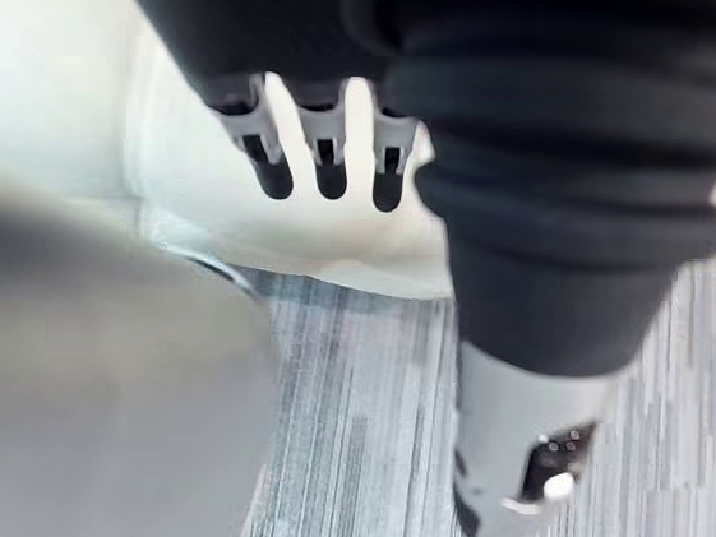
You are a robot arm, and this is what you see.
Q: How far into the scene is the black ribbed cover @ (564, 142), counting from the camera?
A: 1.6 inches
Q: how much farther is pixel (326, 433) compared to pixel (707, 109)
A: 21.6 inches
Q: Is distance camera to pixel (22, 147) smaller than 4 inches? (Y/N)
A: N
Q: Distance from the black ribbed cover @ (564, 142) to pixel (458, 128)?
A: 0.5 inches
Q: Identify the one closer to the camera: pixel (596, 512) or pixel (271, 279).
A: pixel (271, 279)
